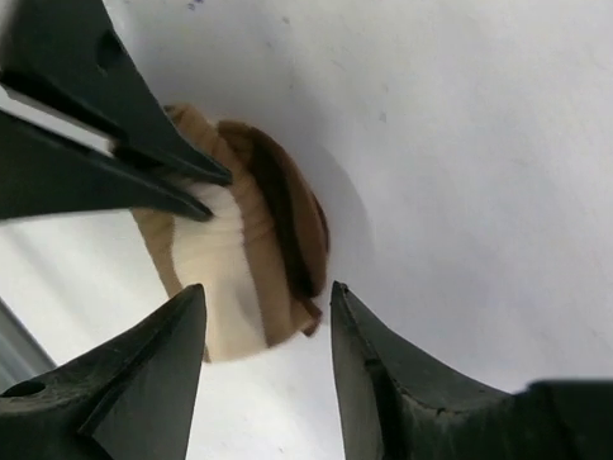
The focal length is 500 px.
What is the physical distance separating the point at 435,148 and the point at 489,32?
4.1 centimetres

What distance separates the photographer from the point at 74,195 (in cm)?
10.3

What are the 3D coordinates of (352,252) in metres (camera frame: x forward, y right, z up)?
(0.201, 0.018, -0.009)

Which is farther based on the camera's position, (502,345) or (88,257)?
(88,257)

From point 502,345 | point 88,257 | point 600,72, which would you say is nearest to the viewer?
point 600,72

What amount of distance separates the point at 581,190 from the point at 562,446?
163mm

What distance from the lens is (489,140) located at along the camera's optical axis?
0.173m

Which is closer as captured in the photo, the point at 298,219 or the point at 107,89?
the point at 107,89

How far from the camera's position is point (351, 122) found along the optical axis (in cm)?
18.0

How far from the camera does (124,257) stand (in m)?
0.226

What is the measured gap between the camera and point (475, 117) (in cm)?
17.1

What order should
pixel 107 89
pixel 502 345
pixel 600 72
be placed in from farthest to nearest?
1. pixel 502 345
2. pixel 600 72
3. pixel 107 89

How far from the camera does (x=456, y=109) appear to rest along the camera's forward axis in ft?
0.561

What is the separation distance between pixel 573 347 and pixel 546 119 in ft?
0.300

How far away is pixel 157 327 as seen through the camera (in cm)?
10.6

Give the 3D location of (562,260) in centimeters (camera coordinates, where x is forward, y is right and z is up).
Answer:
(18.4, 9.3, -1.1)

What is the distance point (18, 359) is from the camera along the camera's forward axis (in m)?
0.269

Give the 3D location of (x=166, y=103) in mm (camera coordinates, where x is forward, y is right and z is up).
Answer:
(192, -55, 49)

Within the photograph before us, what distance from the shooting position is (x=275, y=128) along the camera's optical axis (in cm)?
18.7

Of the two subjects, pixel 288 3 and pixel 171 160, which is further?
pixel 288 3

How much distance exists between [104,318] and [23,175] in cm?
17.5

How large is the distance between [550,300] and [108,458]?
0.172m

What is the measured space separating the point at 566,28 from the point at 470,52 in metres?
0.028
